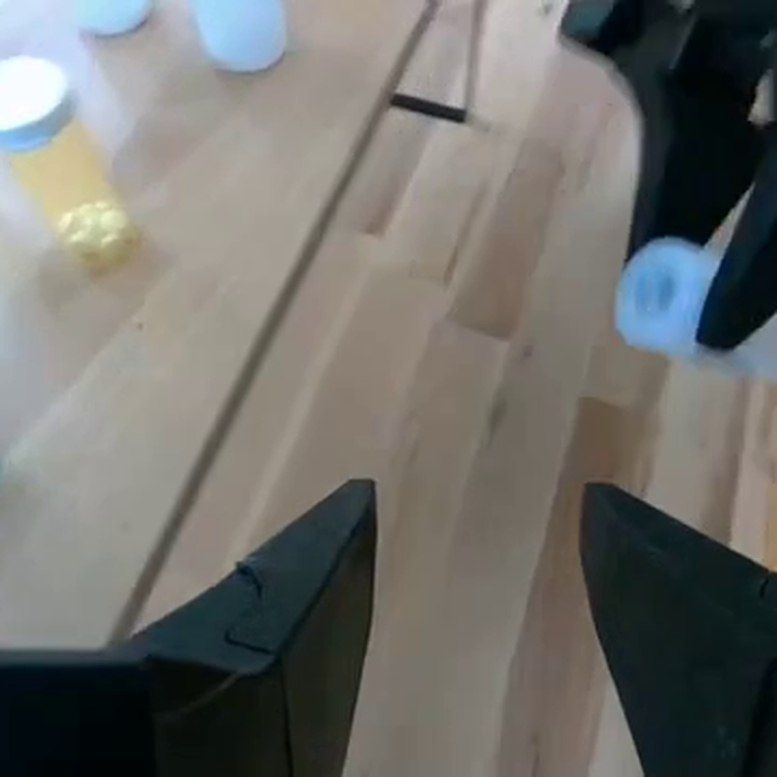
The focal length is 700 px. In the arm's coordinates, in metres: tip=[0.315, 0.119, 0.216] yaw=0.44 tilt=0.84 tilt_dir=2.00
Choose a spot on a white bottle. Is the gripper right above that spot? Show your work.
White bottle: pixel (242, 42)
Spot straight below the gripper: (445, 680)
Error right in the image ≈ -0.080 m
Error up in the image ≈ 0.204 m
Image right, in the arm's axes = (cos(yaw), sin(yaw)) = (cos(0.44), sin(0.44)) = (0.905, 0.426)
Image up, in the arm's axes = (-sin(yaw), cos(yaw)) = (-0.426, 0.905)
Move = error right × image right + error up × image up = -0.080 × (0.905, 0.426) + 0.204 × (-0.426, 0.905) = (-0.159, 0.151) m
New position = tip + move = (0.315, 0.119) + (-0.159, 0.151) = (0.156, 0.270) m
Length of the move = √((-0.159)² + 0.151²) = 0.219 m
Lined up (within 0.02 m)? 0.219 ≥ 0.02, so no
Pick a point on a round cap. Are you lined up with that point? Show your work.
Round cap: pixel (14, 100)
Spot straight below the gripper: (445, 680)
Error right in the image ≈ -0.116 m
Error up in the image ≈ 0.114 m
Image right, in the arm's axes = (cos(yaw), sin(yaw)) = (cos(0.44), sin(0.44)) = (0.905, 0.426)
Image up, in the arm's axes = (-sin(yaw), cos(yaw)) = (-0.426, 0.905)
Move = error right × image right + error up × image up = -0.116 × (0.905, 0.426) + 0.114 × (-0.426, 0.905) = (-0.154, 0.054) m
New position = tip + move = (0.315, 0.119) + (-0.154, 0.054) = (0.161, 0.173) m
Length of the move = √((-0.154)² + 0.054²) = 0.163 m
Lined up (within 0.02 m)? 0.163 ≥ 0.02, so no
